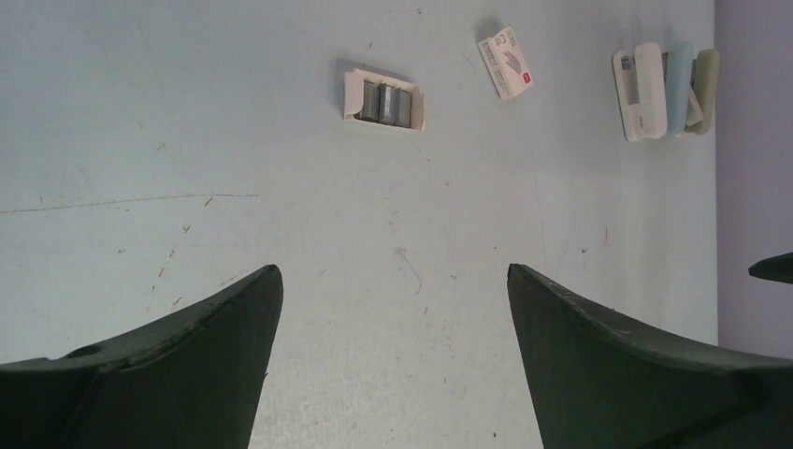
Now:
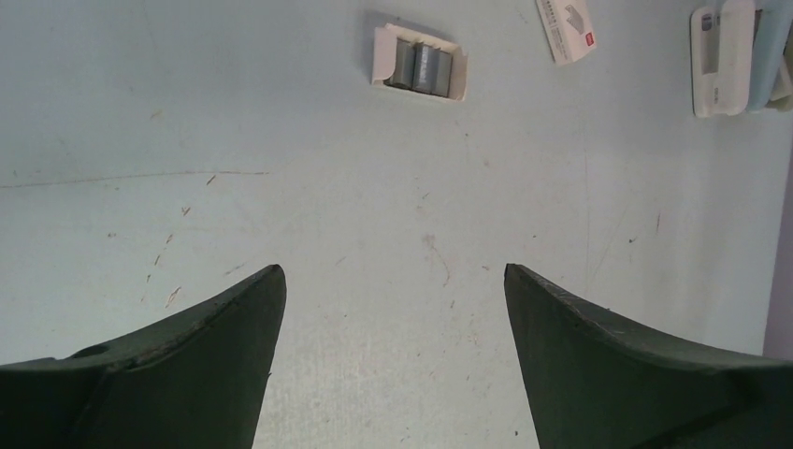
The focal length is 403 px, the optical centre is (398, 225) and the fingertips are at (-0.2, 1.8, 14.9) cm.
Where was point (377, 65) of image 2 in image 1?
[348, 102]
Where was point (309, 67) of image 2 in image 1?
[291, 105]
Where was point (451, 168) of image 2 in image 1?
[416, 189]
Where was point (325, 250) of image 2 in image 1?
[309, 262]
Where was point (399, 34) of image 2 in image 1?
[365, 77]
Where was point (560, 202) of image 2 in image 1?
[516, 217]
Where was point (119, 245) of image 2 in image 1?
[128, 260]
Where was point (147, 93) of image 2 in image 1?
[154, 129]
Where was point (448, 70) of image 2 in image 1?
[408, 106]
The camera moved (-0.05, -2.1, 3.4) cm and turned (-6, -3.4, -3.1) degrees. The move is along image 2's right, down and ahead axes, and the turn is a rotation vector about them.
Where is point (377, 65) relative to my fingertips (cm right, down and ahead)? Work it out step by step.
Same point in image 1: (348, 102)
Lens distortion: small
With the camera's turn undone = (348, 102) rotated by (6, 3.4, 3.1) degrees = (379, 53)
Disparity in y = 53 − 65 = -12 px
Pixels from centre = 53 − 225 = -172 px
Depth = (focal length × move down − pixels from centre × move ahead) / disparity = (403 × (-2.1) − (-172) × 3.4) / (-12) = (-846.3 − (-584.8)) / (-12) = -261.5 / (-12) = 21.8 cm
Right of the camera = (x − centre x) × depth / focal length = (377 − 398) × 21.8 / 403 = -1.1 cm
Down from the camera = (y − centre y) × depth / focal length = (65 − 225) × 21.8 / 403 = -8.7 cm
From the fingertips = (right, down, depth) − fingertips = (-1.1, -8.7, 21.8) − (-0.2, 1.8, 14.9) = (-0.9, -10.5, 6.9) cm
Between the fingers? no
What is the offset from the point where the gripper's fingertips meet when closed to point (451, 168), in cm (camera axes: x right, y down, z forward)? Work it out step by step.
Same point in image 1: (416, 189)
Lens distortion: small
With the camera's turn undone = (416, 189) rotated by (6, 3.4, 3.1) degrees = (444, 147)
Disparity in y = 147 − 168 = -21 px
Pixels from centre = 147 − 225 = -78 px
Depth = (focal length × move down − pixels from centre × move ahead) / disparity = (403 × (-2.1) − (-78) × 3.4) / (-21) = (-846.3 − (-265.2)) / (-21) = -581.1 / (-21) = 27.7 cm
Right of the camera = (x − centre x) × depth / focal length = (451 − 398) × 27.7 / 403 = 3.6 cm
Down from the camera = (y − centre y) × depth / focal length = (168 − 225) × 27.7 / 403 = -3.9 cm
From the fingertips = (right, down, depth) − fingertips = (3.6, -3.9, 27.7) − (-0.2, 1.8, 14.9) = (3.8, -5.7, 12.8) cm
Between the fingers? no
